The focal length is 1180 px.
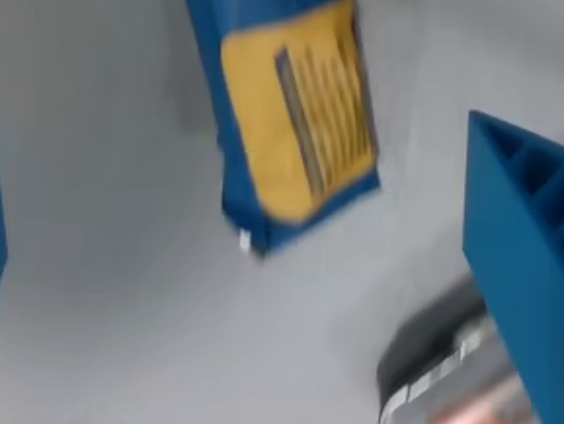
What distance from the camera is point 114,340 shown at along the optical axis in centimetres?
32.7

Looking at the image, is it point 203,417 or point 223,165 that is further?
point 203,417

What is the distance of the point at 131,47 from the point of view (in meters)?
0.286

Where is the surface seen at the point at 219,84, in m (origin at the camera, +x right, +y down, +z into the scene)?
(-0.014, -0.029, 0.266)

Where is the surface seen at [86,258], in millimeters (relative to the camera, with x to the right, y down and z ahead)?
(-52, 13, 314)

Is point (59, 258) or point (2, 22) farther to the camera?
point (59, 258)

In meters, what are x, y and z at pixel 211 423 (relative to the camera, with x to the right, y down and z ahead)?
(-0.020, 0.060, 0.341)

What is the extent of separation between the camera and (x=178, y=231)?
0.311 metres

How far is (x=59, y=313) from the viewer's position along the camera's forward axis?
1.056ft

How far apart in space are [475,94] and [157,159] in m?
0.082

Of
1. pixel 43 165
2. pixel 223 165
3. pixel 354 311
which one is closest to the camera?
pixel 223 165

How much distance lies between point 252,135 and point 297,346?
8.3cm

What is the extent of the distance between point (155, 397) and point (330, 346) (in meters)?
0.052

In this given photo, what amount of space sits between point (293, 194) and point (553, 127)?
0.073m

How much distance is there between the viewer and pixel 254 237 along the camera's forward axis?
282 millimetres

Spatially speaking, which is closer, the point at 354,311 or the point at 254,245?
the point at 254,245

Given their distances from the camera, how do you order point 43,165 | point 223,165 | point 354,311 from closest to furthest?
point 223,165 < point 43,165 < point 354,311

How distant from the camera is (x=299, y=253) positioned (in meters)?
0.315

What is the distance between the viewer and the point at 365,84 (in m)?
0.283

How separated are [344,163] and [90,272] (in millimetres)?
81

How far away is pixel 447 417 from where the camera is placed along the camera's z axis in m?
0.322

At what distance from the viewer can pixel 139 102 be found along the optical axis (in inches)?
11.53
